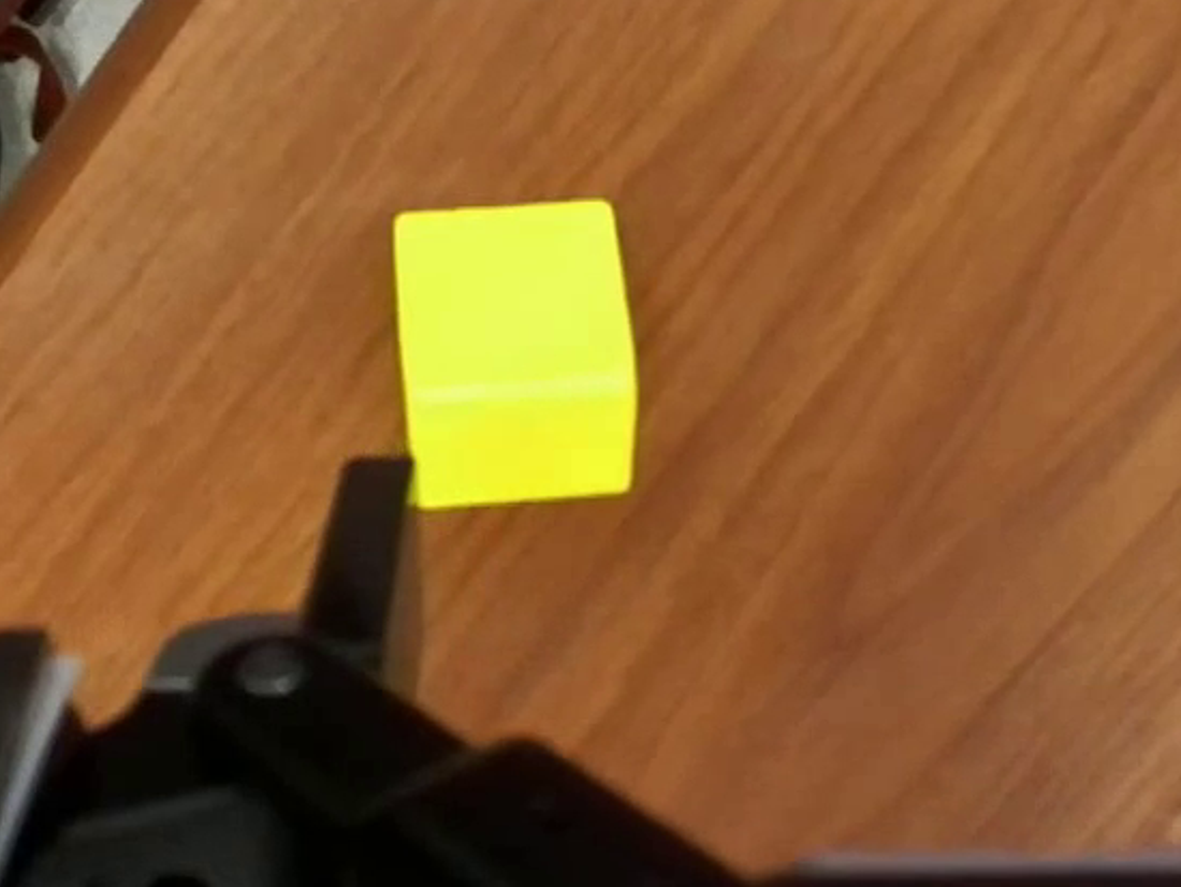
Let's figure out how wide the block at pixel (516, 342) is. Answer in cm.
The block at pixel (516, 342): about 2.9 centimetres.
